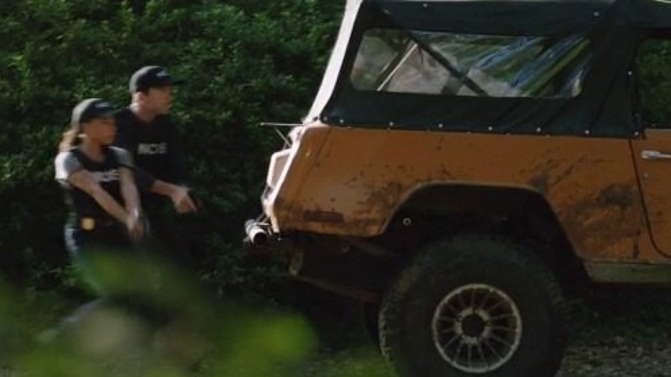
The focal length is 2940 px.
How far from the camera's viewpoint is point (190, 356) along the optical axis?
373 cm

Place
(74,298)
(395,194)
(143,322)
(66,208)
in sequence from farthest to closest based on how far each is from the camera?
(66,208) > (395,194) > (74,298) > (143,322)

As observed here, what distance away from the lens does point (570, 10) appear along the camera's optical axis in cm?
1469

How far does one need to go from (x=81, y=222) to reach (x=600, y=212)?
9.68 ft

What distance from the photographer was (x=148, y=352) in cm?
320

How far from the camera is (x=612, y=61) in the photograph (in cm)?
1456

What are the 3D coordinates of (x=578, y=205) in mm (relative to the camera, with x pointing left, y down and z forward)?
(-1177, 82, 14244)

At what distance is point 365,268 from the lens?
15139 mm

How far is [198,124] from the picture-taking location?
20.1 metres

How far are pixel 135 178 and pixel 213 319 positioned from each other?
429 inches

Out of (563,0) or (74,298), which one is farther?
(563,0)

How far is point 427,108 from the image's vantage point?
14.4m

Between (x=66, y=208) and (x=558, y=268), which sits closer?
(x=558, y=268)

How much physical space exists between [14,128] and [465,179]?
6.50 meters

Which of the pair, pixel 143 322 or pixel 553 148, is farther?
pixel 553 148

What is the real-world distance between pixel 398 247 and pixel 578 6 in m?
1.56

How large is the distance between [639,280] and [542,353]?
64 centimetres

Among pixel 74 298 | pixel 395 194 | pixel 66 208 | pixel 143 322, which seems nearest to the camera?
pixel 143 322

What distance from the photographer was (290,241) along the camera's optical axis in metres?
14.9

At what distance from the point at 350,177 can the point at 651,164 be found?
57.4 inches

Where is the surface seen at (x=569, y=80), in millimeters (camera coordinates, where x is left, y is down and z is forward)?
(-1156, -537, 14559)

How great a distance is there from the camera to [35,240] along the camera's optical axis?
65.4 ft

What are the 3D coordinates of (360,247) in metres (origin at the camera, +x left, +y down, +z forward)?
(-0.13, 0.30, 14.89)
